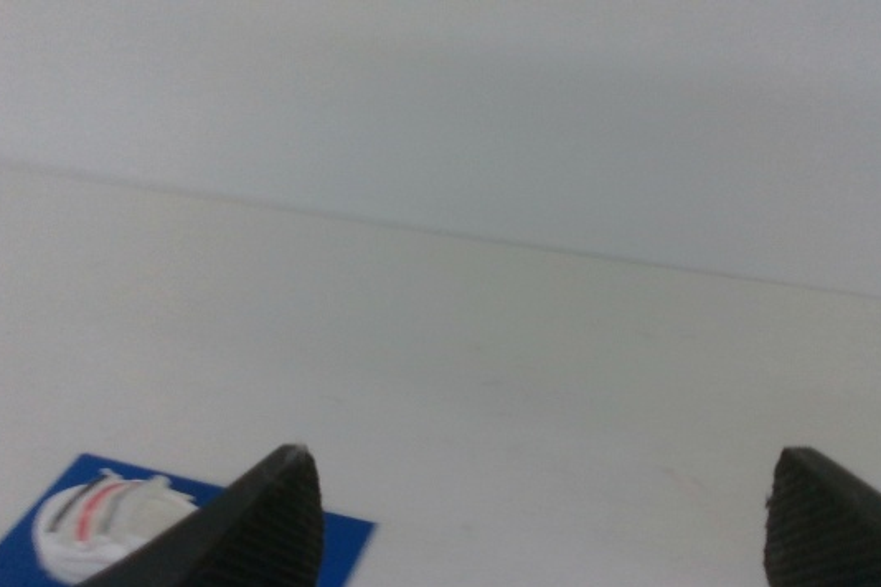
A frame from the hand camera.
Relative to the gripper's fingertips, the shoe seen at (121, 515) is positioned 0.199 meters left, 0.159 meters down and 0.212 meters forward.
